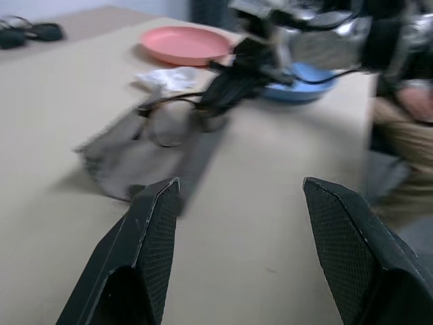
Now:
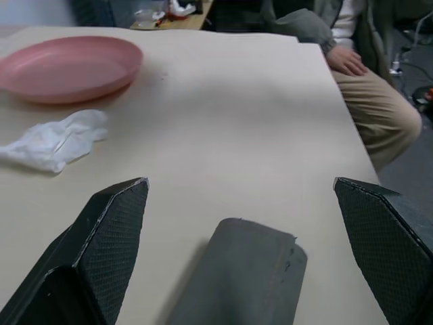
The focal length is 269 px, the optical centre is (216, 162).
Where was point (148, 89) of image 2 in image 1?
hidden
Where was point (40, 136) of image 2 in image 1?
[159, 75]
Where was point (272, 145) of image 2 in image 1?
[300, 117]
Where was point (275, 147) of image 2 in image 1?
[302, 118]
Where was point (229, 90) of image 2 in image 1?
hidden
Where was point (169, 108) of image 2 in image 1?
hidden
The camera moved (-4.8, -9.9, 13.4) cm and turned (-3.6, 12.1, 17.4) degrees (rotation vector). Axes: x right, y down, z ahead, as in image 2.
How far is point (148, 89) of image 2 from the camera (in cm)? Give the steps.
Same point in image 1: hidden, so can't triangulate
Estimated depth ≈ 37.3 cm
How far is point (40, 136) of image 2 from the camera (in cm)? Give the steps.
Same point in image 1: (159, 75)
Lens distortion: small
Corrected for the turn = (159, 75) rotated by (3.6, -12.1, -17.4) degrees = (65, 81)
Parallax in y = 81 - 136 = -55 px
Pixels from centre = 81 - 162 = -81 px
Depth = (focal length × move down - pixels from centre × move ahead) / parallax = (269 × (-9.9) - (-81) × 13.4) / (-55) = (-2663.1 - (-1085.4)) / (-55) = -1577.7 / (-55) = 28.7 cm
